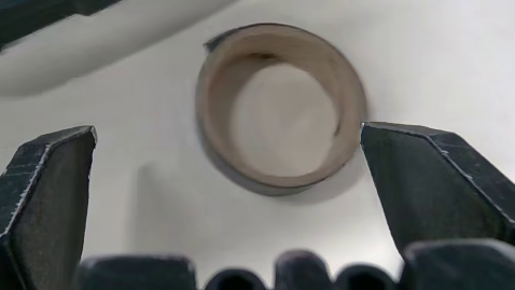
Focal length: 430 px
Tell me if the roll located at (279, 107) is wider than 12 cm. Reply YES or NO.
NO
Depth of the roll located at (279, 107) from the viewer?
14.2 cm
